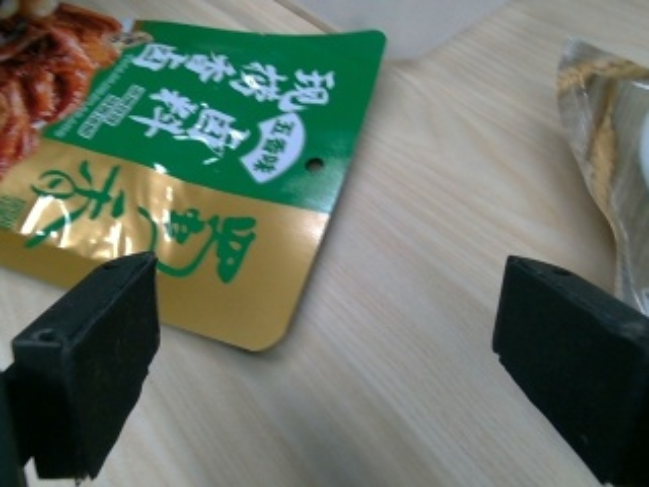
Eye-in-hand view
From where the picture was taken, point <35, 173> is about 0.173 meters away.
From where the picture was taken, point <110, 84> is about 0.200 meters away.
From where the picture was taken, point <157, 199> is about 0.171 meters away.
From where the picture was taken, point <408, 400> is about 0.141 meters away.
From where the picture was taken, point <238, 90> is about 0.204 meters away.
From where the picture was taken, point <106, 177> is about 0.173 meters away.
